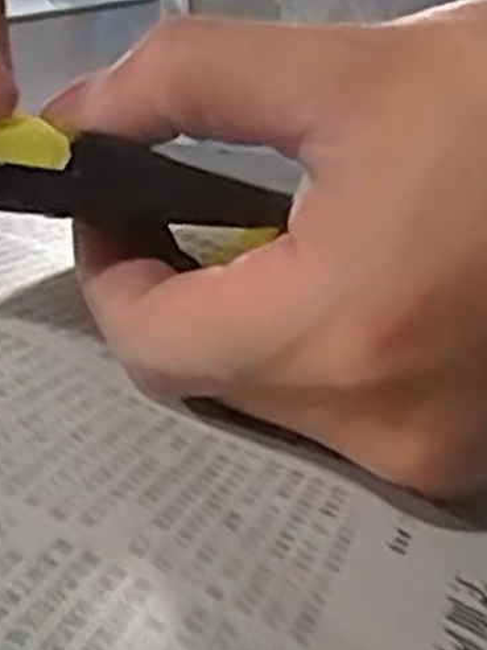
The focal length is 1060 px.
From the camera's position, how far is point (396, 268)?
155 millimetres

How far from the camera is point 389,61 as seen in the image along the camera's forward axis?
174mm

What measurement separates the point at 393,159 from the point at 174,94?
4.1 centimetres

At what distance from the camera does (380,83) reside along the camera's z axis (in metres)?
0.172

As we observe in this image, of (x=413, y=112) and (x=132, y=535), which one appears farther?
(x=413, y=112)

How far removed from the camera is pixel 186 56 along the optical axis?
179 millimetres

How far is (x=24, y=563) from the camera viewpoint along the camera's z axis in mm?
131

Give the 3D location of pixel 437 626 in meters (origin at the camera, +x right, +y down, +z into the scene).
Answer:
(0.027, 0.042, 0.153)

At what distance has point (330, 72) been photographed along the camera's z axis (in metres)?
0.175

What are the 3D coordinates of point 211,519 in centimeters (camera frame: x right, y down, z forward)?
(-0.5, 2.8, 15.8)

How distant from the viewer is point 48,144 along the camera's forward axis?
0.592 ft

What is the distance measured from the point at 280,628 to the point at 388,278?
0.051 metres

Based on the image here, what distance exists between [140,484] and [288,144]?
0.206 ft

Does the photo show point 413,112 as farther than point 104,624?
Yes

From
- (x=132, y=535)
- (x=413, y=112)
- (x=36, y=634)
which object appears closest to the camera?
(x=36, y=634)

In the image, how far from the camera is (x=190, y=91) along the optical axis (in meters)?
0.180

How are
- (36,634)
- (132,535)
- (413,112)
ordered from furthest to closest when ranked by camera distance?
(413,112)
(132,535)
(36,634)

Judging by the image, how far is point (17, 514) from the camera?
0.459 feet

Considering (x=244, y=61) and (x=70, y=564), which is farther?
(x=244, y=61)

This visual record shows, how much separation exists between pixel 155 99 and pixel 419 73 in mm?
45

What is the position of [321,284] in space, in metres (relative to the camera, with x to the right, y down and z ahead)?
(0.011, -0.006, 0.158)
